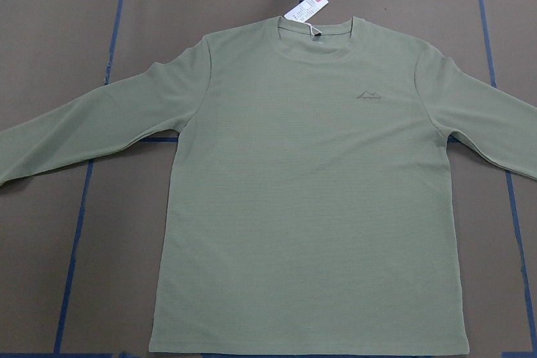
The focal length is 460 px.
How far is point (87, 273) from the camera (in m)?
0.799
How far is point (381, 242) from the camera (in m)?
0.825
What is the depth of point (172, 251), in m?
0.813
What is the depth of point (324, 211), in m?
0.847
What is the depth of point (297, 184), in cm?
86.1
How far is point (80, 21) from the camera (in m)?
0.989
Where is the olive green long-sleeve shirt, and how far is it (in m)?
(309, 209), 0.850 m
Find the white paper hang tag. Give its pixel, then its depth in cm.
(311, 4), 101.9 cm
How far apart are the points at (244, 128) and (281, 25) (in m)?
0.257
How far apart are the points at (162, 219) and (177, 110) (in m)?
0.229
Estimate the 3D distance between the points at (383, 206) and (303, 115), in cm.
24.2
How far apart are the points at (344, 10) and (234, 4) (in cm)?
24.6
